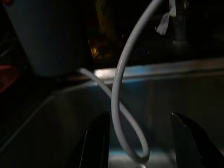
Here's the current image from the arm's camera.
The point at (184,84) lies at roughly 0.403 m from the camera.
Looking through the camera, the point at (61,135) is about 0.429 m away.
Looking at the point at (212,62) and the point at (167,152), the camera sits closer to the point at (212,62).
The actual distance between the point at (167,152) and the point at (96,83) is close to 0.213 m.
